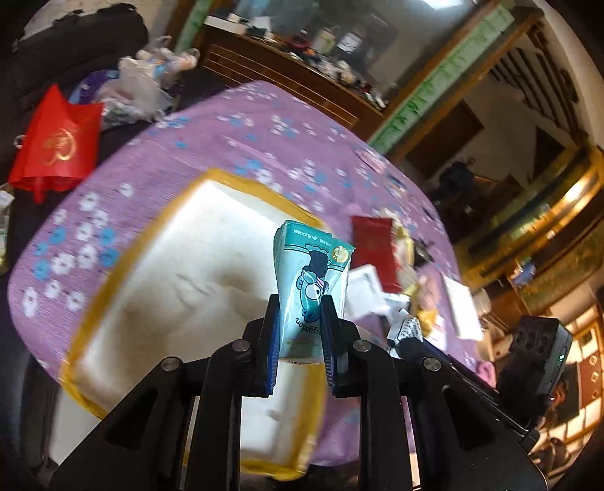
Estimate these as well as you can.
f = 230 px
Ranking the teal tissue pack at (311, 280) and the yellow-rimmed white box at (182, 272) by depth, the farther comes out as the yellow-rimmed white box.
Measured point to point, point (317, 142) and the teal tissue pack at (311, 280) are 526 mm apart.
Straight-line distance, point (455, 230) to the yellow-rimmed white box at (182, 272): 3241 mm.
Point (280, 276) is at a depth of 114 mm.
Point (460, 195) is at a depth of 2837 mm.
Relative to the camera, point (455, 230) sits at a depth of 2587 mm.
Relative to the camera, point (253, 132) sits at a depth of 417 mm.
